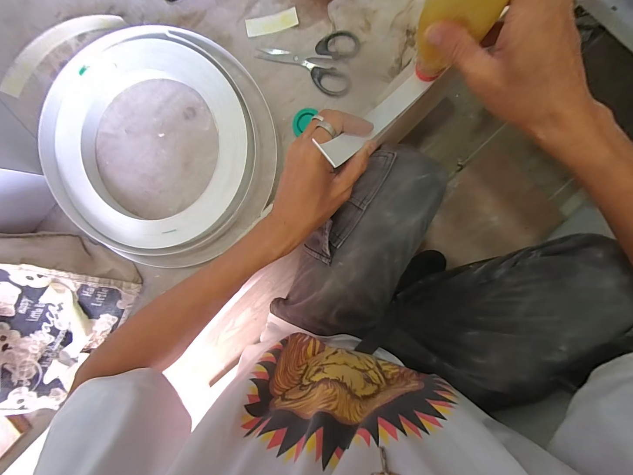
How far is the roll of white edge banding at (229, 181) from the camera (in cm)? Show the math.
Opposite edges: (160, 25), (160, 268)
True size parallel to the image plane ≈ 31.7 cm
Apparent size = 268 − 25 = 243 px
Focal length ≈ 280 px
Depth = focal length × true size ÷ apparent size = 280 × 31.7 ÷ 243 = 36.5 cm
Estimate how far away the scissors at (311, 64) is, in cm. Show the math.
Opposite edges: (257, 51), (358, 51)
True size parallel to the image plane ≈ 12.9 cm
Apparent size = 358 − 257 = 101 px
Depth = focal length × true size ÷ apparent size = 280 × 12.9 ÷ 101 = 35.8 cm
